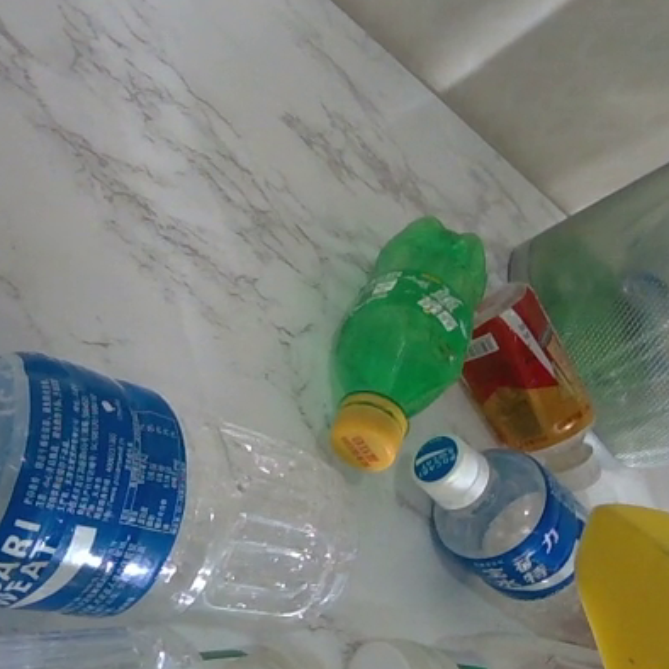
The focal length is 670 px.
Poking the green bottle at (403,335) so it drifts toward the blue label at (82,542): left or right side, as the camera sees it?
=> right
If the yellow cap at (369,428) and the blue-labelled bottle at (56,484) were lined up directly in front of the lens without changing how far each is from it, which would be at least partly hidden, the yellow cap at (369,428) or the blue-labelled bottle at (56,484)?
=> the yellow cap
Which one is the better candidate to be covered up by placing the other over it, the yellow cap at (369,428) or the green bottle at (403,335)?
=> the yellow cap
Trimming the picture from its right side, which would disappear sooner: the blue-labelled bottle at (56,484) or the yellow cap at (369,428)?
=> the yellow cap
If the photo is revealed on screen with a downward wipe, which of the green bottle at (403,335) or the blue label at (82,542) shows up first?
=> the green bottle
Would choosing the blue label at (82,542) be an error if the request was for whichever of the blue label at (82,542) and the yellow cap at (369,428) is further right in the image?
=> yes
